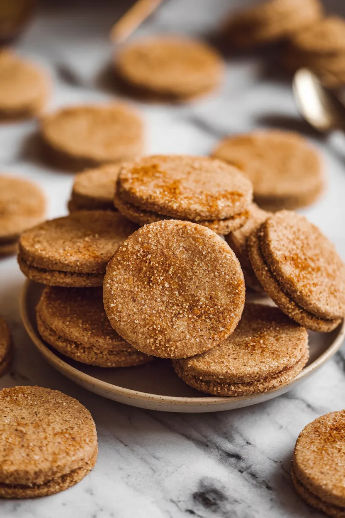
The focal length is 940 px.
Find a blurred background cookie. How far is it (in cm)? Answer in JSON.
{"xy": [276, 167], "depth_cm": 52.8}
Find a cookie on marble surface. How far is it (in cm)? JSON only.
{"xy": [173, 289], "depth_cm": 37.2}
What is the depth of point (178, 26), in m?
0.706
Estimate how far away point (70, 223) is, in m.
0.408
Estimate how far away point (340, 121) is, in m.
0.580
